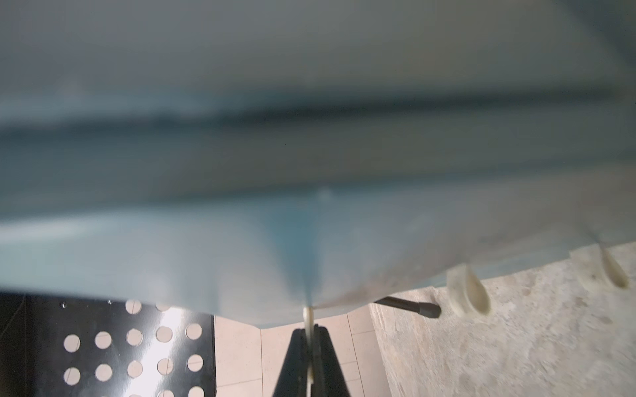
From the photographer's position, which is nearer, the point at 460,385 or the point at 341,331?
the point at 460,385

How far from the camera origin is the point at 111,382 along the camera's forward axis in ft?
1.103

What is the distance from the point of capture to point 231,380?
0.593 meters

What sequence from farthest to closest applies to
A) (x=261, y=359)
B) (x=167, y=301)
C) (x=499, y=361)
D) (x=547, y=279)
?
(x=261, y=359) → (x=499, y=361) → (x=547, y=279) → (x=167, y=301)

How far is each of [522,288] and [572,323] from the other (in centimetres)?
3.5

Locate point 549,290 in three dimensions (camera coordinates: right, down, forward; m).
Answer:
(0.188, 0.060, 0.174)

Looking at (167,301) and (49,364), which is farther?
(49,364)

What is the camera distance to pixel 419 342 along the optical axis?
1.244 ft

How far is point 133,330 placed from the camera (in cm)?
34.6

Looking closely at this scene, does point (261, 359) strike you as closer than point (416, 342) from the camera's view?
No

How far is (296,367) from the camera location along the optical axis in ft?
0.228

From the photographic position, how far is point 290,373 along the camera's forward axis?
67 mm

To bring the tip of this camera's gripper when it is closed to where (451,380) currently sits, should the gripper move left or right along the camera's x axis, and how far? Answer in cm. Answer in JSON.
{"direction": "right", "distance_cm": 19.7}

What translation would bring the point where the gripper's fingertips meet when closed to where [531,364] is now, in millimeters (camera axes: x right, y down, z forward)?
(195, 77, 100)

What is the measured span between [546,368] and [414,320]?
0.212m

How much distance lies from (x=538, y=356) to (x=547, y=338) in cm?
2.0

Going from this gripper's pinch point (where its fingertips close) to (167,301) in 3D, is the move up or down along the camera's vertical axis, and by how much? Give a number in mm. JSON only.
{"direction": "up", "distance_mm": 18}

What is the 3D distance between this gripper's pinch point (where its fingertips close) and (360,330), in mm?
621

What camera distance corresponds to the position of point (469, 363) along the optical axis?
270 mm

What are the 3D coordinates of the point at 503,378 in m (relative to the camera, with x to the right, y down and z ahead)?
(0.197, 0.161, 0.225)

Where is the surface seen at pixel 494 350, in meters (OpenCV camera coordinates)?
(0.193, 0.138, 0.231)

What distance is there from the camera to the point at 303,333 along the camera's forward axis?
0.287 ft

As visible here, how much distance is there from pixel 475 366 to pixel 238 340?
57.4cm

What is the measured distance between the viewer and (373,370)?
22.92 inches

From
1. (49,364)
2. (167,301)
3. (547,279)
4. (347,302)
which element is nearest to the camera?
(167,301)

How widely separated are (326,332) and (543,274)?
20.1 cm

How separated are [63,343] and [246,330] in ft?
1.281
